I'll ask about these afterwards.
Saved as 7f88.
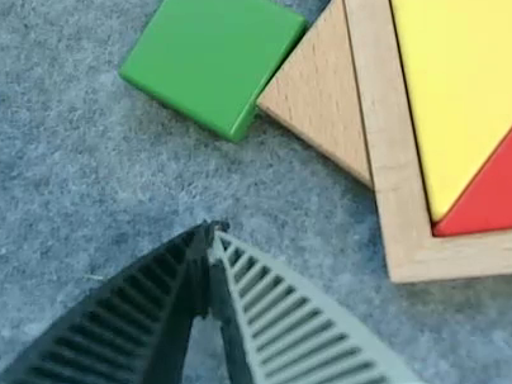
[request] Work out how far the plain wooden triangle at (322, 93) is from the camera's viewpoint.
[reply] ~0.138 metres
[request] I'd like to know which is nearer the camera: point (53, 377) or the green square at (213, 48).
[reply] point (53, 377)
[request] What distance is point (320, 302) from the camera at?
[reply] ~0.101 metres
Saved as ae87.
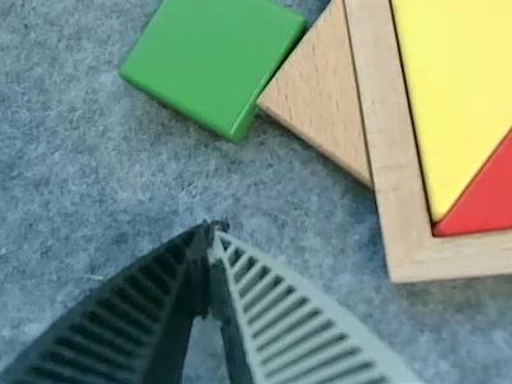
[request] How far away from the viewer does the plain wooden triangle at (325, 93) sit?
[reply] ~0.137 metres
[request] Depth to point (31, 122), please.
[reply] ~0.164 metres
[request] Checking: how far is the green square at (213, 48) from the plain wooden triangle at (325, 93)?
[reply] ~0.030 metres
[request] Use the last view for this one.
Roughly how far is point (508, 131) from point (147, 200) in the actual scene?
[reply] ~0.089 metres
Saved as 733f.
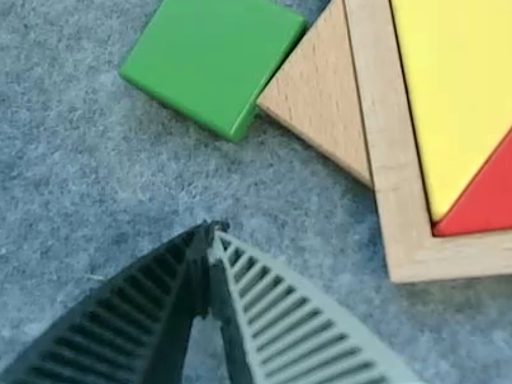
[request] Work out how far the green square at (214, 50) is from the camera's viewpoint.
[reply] ~0.142 metres
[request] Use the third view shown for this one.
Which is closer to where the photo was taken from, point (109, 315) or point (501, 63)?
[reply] point (109, 315)
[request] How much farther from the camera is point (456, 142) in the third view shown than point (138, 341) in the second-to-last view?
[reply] 0.032 metres
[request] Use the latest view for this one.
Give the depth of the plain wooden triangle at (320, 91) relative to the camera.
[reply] ~0.138 metres
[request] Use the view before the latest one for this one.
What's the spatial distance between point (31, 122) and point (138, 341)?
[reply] ~0.093 metres
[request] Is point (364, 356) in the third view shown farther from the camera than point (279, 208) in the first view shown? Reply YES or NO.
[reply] NO
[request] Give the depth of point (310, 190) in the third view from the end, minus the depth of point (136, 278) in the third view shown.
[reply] 0.034 metres
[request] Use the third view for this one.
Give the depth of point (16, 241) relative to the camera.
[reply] ~0.160 metres
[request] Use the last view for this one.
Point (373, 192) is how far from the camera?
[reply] ~0.142 metres
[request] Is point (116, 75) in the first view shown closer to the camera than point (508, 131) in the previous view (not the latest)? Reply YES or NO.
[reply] NO
